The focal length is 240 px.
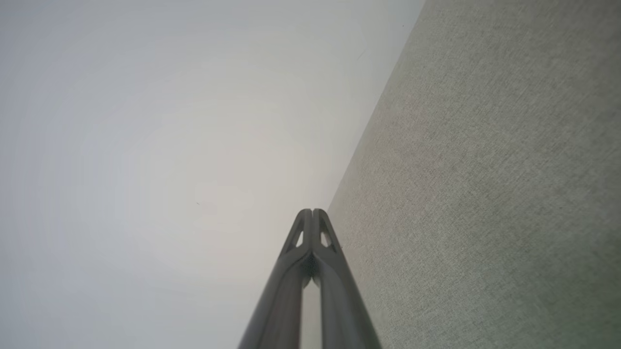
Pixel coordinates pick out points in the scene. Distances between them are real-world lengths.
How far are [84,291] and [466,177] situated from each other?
930mm

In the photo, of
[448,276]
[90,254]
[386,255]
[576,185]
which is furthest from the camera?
[90,254]

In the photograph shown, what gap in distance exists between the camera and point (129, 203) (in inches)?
21.85

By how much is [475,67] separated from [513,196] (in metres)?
0.109

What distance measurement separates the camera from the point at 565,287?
10.7 centimetres

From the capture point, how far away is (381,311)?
23.1 centimetres

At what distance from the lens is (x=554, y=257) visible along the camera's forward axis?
0.114 metres

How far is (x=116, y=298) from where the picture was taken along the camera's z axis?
26.51 inches

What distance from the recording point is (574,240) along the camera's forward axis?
0.352 feet

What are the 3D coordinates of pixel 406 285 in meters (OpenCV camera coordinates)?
(0.083, 0.080, 0.206)

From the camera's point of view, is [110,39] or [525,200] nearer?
[525,200]

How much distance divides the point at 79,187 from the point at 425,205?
0.693 metres

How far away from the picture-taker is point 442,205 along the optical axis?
0.608ft

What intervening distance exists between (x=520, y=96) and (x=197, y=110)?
515mm

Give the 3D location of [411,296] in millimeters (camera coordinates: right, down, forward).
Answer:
(84, 87, 199)

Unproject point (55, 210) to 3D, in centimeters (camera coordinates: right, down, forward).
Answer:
(-59.5, 4.2, 53.2)

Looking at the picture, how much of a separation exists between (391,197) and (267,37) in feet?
1.353

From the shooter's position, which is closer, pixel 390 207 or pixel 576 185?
pixel 576 185

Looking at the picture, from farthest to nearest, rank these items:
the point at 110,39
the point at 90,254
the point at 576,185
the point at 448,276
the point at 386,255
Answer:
the point at 90,254, the point at 110,39, the point at 386,255, the point at 448,276, the point at 576,185

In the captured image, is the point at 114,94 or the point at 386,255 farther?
the point at 114,94

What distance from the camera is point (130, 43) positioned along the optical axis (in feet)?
1.355

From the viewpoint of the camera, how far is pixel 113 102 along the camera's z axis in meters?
0.452

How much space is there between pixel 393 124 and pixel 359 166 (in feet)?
0.310
